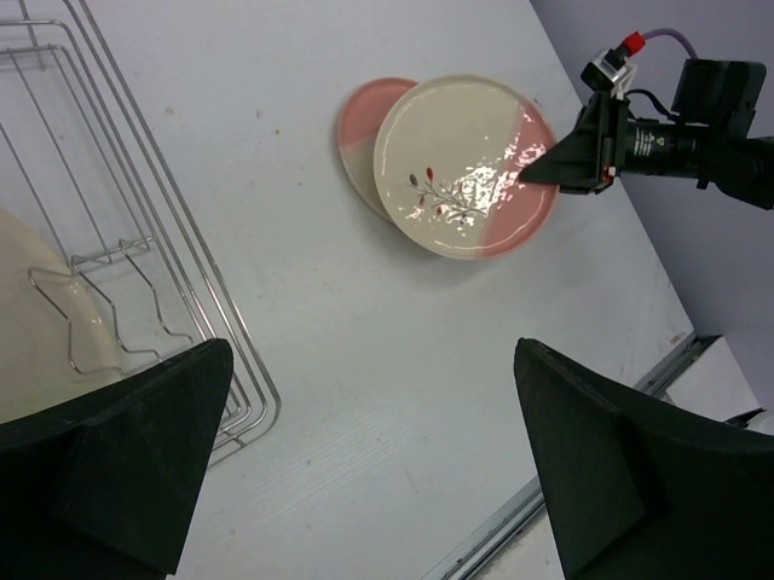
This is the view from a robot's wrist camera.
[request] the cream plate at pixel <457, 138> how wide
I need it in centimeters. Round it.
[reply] 17 centimeters or so.
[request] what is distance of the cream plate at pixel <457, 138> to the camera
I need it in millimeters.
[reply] It's 543 millimeters away.
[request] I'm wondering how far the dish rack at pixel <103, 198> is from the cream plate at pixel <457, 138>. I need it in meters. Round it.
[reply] I get 0.37 meters.
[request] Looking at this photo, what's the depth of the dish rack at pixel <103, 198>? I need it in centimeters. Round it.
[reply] Somewhere near 42 centimeters.
